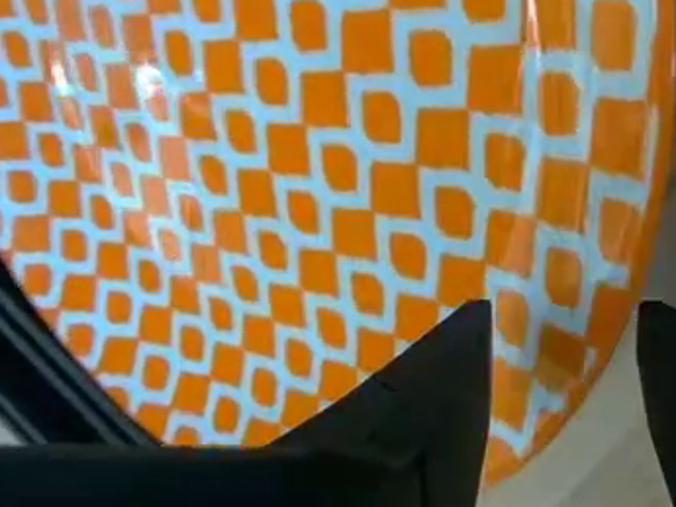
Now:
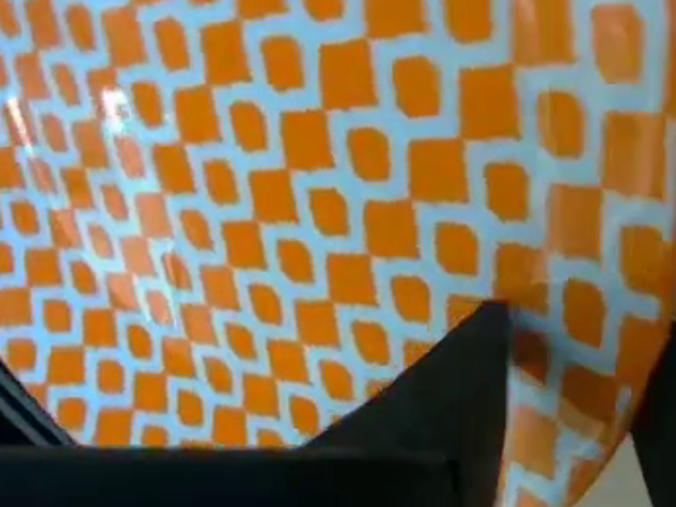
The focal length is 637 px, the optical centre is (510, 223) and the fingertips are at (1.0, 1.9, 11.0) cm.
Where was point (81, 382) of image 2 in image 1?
[91, 310]
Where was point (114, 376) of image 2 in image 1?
[123, 307]
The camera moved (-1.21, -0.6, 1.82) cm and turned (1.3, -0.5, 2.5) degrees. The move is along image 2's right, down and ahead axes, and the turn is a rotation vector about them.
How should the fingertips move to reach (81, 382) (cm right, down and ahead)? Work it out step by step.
Same point in image 1: (91, 310)
Lens distortion: small
Corrected for the turn = (91, 310) rotated by (-1.3, 0.5, -2.5) degrees = (102, 342)
Disparity in y = 342 − 382 = -40 px
Pixels from centre = 342 − 223 = 119 px
Depth = (focal length × move down − pixels from centre × move ahead) / disparity = (637 × (-0.6) − 119 × 1.82) / (-40) = (-382.2 − 216.58) / (-40) = -598.78 / (-40) = 15.0 cm
Right of the camera ≈ -10.3 cm
Down from the camera ≈ 3.8 cm
Offset = (right, down, depth) − fingertips = (-10.3, 3.8, 15.0) − (1.0, 1.9, 11.0) = (-11.3, 1.9, 4.0) cm
Between the fingers? no
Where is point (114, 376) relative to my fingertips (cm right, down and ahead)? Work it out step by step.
Same point in image 1: (123, 307)
Lens distortion: small
Corrected for the turn = (123, 307) rotated by (-1.3, 0.5, -2.5) degrees = (134, 338)
Disparity in y = 338 − 376 = -38 px
Pixels from centre = 338 − 223 = 115 px
Depth = (focal length × move down − pixels from centre × move ahead) / disparity = (637 × (-0.6) − 115 × 1.82) / (-38) = (-382.2 − 209.3) / (-38) = -591.5 / (-38) = 15.6 cm
Right of the camera = (x − centre x) × depth / focal length = (114 − 510) × 15.6 / 637 = -9.7 cm
Down from the camera = (y − centre y) × depth / focal length = (376 − 223) × 15.6 / 637 = 3.7 cm
Offset = (right, down, depth) − fingertips = (-9.7, 3.7, 15.6) − (1.0, 1.9, 11.0) = (-10.7, 1.8, 4.6) cm
Between the fingers? no
